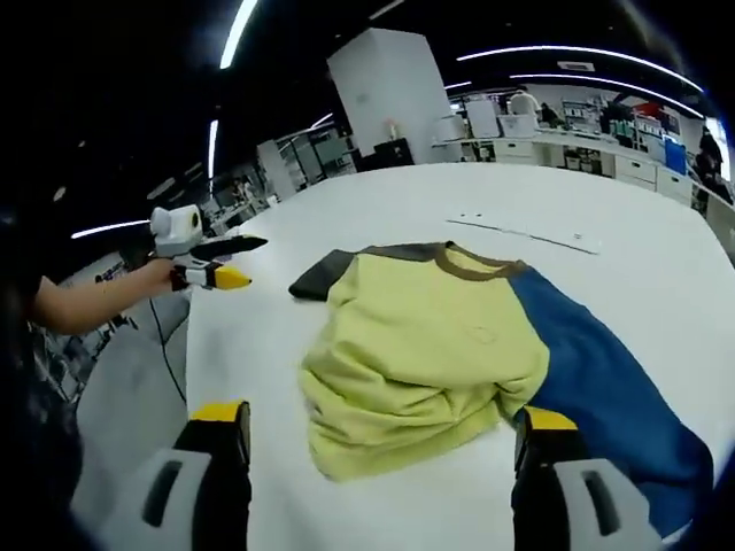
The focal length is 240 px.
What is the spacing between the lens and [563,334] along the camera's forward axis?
0.18 m

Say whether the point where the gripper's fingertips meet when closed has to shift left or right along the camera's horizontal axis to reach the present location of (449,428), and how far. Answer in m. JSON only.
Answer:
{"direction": "right", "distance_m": 0.042}

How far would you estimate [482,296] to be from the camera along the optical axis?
25.8 cm

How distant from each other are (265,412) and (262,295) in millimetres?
276

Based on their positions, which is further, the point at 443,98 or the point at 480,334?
the point at 443,98

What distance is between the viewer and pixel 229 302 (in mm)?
471

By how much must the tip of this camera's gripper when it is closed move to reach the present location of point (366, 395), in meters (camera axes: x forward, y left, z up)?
(0.030, 0.019, -0.014)

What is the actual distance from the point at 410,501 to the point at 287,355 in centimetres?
22.0

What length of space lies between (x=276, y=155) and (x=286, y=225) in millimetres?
4963

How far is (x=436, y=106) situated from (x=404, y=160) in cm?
88.5

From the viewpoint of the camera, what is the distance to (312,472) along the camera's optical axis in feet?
0.51

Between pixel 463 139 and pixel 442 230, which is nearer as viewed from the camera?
pixel 442 230

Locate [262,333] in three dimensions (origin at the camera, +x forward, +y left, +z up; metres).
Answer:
(0.338, 0.177, -0.059)

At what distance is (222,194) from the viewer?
4.18 metres

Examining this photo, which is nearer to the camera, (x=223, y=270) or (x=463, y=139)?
(x=223, y=270)

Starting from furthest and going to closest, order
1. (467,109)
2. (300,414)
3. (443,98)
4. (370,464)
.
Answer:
(443,98)
(467,109)
(300,414)
(370,464)

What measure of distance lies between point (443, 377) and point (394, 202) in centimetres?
59.1

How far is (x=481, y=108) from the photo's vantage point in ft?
4.95

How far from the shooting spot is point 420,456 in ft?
0.48

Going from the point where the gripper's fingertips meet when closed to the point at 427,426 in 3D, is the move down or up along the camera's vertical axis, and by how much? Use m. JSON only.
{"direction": "down", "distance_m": 0.040}

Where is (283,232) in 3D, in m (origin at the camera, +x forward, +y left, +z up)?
(0.783, 0.334, 0.219)

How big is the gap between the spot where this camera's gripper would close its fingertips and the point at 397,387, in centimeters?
3.5

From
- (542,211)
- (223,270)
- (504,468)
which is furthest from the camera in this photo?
(542,211)

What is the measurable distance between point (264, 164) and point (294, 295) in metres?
5.50

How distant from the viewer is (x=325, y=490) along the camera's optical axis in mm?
142

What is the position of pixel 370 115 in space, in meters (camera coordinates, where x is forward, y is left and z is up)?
(2.233, 0.095, 2.074)

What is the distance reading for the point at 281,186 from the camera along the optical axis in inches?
188.10
